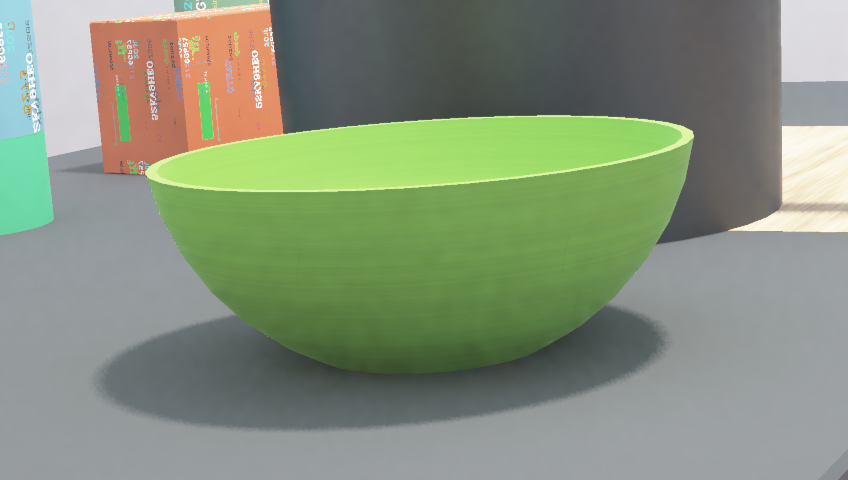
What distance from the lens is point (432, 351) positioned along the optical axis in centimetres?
45.0

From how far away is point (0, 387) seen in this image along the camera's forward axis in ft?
1.583

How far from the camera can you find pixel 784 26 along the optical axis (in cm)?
346.2

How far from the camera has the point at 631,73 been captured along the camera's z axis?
61.0 centimetres

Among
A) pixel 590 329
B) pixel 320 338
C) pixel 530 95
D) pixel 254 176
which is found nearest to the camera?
pixel 320 338

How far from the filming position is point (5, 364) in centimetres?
51.0

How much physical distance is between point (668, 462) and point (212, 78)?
1.858 ft

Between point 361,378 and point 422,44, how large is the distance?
18.0cm

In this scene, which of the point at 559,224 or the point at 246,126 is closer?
the point at 559,224

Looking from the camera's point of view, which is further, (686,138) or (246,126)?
(246,126)

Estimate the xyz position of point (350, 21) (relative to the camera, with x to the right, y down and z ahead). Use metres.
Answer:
(-0.026, -0.077, 0.625)

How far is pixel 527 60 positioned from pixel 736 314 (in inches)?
5.42

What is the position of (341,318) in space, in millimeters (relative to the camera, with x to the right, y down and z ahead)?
(-20, 19, 440)

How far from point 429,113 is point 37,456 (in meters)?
0.242

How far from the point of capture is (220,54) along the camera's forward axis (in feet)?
2.975

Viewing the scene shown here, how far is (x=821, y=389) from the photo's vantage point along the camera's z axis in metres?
0.423

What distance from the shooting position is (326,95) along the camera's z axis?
0.642 meters
